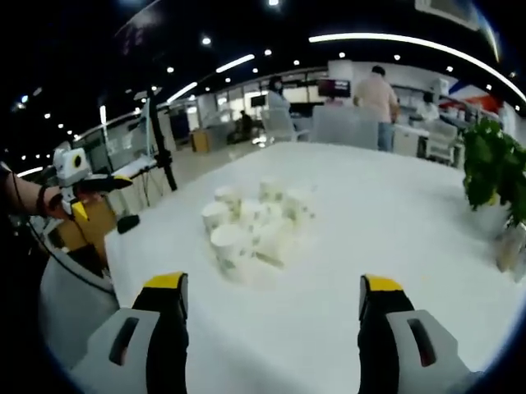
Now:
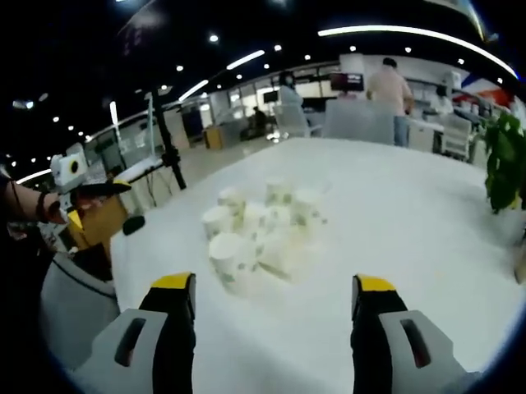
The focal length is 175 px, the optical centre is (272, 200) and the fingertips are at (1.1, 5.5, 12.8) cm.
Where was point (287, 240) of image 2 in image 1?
[280, 232]
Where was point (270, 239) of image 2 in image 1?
[265, 231]
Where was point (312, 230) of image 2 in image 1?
[302, 223]
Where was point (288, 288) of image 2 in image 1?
[282, 275]
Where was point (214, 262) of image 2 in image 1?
[216, 249]
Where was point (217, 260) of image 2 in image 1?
[219, 247]
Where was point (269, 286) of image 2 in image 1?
[264, 273]
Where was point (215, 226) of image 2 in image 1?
[215, 219]
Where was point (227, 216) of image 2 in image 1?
[225, 210]
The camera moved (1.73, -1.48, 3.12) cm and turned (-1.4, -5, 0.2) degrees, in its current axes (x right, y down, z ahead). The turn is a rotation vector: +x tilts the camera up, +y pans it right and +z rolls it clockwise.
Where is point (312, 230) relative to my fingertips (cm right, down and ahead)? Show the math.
Match in image 1: (302, 223)
Lens distortion: small
Corrected for the turn = (302, 223) rotated by (1.4, 5, -0.2) degrees = (318, 219)
Parallax in y = 219 − 230 = -11 px
Pixels from centre = 219 − 200 = 19 px
Depth = (focal length × move down − pixels from centre × move ahead) ÷ parallax = (175 × (-1.48) − 19 × 3.12) ÷ (-11) = (-259 − 59.28) ÷ (-11) = -318.28 ÷ (-11) = 28.9 cm
Right of the camera ≈ 6.9 cm
Down from the camera ≈ 5.1 cm
From the fingertips = (right, down, depth) − fingertips = (6.9, 5.1, 28.9) − (1.1, 5.5, 12.8) = (5.8, -0.4, 16.1) cm
Between the fingers? no
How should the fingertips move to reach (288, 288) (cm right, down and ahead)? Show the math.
Match in image 1: (282, 275)
Lens distortion: too large to triangulate
Estimated depth ≈ 23.1 cm
Right of the camera ≈ 2.3 cm
Down from the camera ≈ 12.9 cm
From the fingertips = (right, down, depth) − fingertips = (2.3, 12.9, 23.1) − (1.1, 5.5, 12.8) = (1.2, 7.4, 10.3) cm
Between the fingers? no
